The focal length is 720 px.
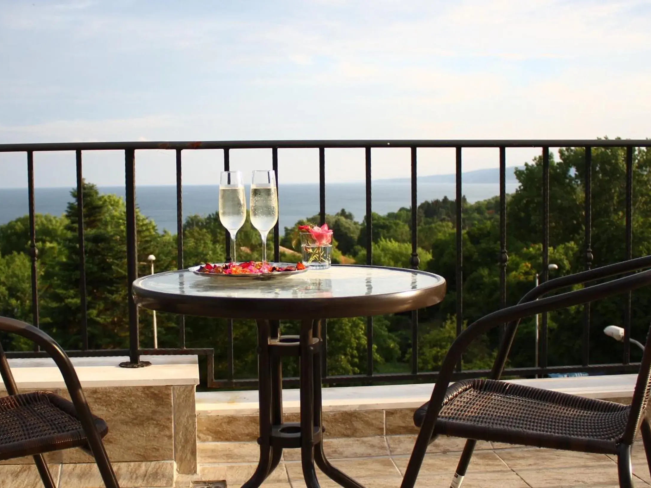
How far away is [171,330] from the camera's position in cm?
3784

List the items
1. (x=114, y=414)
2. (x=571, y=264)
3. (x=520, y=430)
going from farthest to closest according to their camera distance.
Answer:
(x=571, y=264) → (x=114, y=414) → (x=520, y=430)

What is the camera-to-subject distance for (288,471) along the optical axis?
2392 mm

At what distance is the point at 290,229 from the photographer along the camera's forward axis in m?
36.7

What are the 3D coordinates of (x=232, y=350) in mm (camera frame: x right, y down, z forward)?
(-356, 407, 2765)

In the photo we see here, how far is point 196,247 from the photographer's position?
1568 inches

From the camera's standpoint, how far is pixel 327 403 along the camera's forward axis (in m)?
2.60

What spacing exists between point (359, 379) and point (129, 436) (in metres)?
0.88

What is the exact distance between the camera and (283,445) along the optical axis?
1.72 meters

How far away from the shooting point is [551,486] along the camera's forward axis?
225 cm

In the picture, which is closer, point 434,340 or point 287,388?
point 287,388

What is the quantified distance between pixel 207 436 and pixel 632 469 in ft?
4.78

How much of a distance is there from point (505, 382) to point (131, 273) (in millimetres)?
1432

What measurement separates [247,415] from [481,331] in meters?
1.40

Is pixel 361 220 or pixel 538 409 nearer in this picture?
pixel 538 409

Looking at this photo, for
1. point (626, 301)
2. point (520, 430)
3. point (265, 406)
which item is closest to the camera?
point (520, 430)

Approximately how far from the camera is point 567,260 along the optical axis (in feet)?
101

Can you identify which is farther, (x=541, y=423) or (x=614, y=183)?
(x=614, y=183)

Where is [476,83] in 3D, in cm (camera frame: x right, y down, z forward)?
(1002, -1071, 4783)

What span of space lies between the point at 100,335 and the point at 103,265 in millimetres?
3512

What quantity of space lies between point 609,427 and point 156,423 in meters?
1.46

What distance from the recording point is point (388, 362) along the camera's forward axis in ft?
129

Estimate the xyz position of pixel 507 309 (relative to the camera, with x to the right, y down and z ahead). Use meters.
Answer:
(0.35, 0.13, 1.38)
